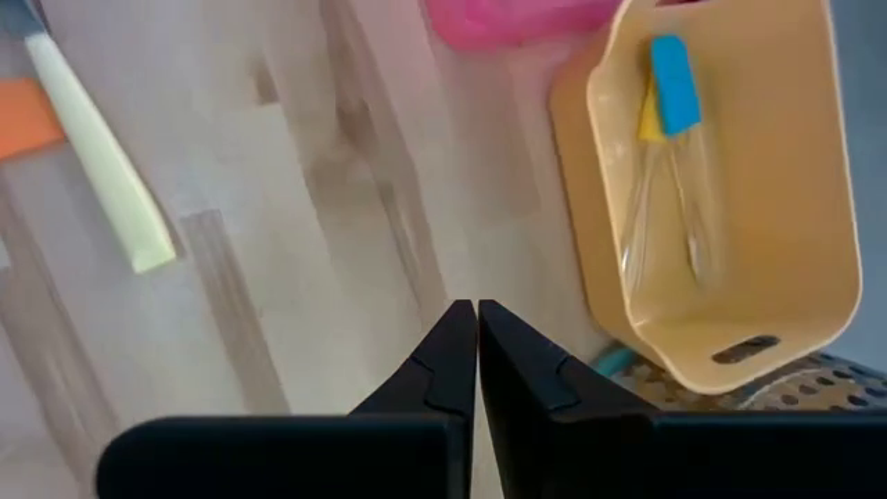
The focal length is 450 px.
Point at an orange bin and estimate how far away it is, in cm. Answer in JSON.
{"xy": [721, 180], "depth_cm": 30.7}
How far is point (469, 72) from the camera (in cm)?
26.0
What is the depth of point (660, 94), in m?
0.284
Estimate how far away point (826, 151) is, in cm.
25.0
